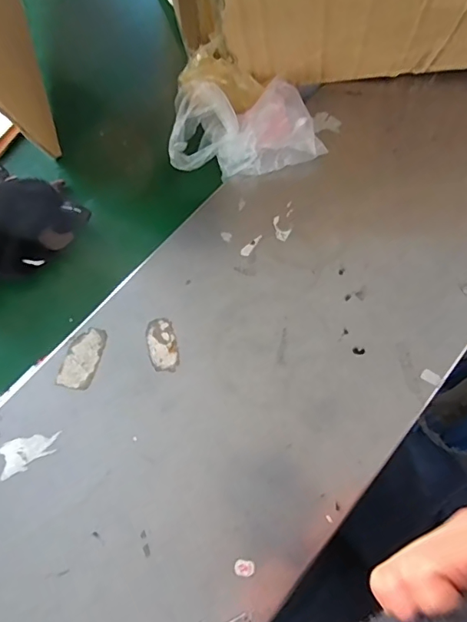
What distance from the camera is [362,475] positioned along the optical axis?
32.6 cm

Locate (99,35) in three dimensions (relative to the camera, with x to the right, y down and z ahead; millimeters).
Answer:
(-147, -302, 516)

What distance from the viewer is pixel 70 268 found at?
44.1cm

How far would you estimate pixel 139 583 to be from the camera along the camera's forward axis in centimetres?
30.6

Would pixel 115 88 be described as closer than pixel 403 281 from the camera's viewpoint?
No

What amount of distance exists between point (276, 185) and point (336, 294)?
0.11m

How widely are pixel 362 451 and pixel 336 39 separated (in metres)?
0.32

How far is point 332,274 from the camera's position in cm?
38.0

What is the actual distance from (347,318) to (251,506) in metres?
0.16

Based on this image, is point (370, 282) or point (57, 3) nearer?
point (370, 282)

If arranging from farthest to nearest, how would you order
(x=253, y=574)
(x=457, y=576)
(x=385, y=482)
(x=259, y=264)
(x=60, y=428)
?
(x=385, y=482)
(x=259, y=264)
(x=60, y=428)
(x=253, y=574)
(x=457, y=576)

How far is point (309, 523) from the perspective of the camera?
1.038 ft

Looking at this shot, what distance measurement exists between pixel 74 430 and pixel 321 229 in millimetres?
249

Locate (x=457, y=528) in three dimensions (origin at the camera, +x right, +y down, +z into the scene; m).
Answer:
(0.094, 0.091, 0.198)

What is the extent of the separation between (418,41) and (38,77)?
364mm

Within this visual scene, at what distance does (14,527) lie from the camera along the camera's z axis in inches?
12.51

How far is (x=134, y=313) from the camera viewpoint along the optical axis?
373 mm

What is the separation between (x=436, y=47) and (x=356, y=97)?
0.257ft

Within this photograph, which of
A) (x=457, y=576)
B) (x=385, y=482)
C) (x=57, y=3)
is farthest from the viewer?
(x=57, y=3)

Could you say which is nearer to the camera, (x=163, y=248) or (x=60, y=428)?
(x=60, y=428)

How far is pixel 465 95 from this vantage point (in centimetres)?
44.2

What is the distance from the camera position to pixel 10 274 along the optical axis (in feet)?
1.32

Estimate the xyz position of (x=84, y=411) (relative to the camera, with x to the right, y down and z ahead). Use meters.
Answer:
(-0.110, 0.074, 0.348)
